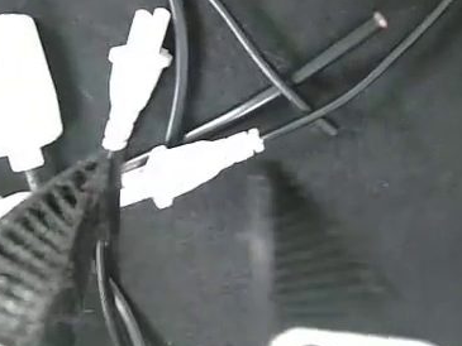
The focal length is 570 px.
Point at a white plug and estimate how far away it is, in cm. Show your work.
Location: (138, 61)
Edge pixels: (113, 67), (153, 88)
Size in the image = √((153 - 113)² + (88 - 67)²) = 45 px
Actual size ≈ 1.6 cm
Depth = focal length × actual size / size in the image = 570 × 1.6 / 45 = 20.3 cm
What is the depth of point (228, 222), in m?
0.206
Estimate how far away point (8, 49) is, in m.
0.201
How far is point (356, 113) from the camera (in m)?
0.188
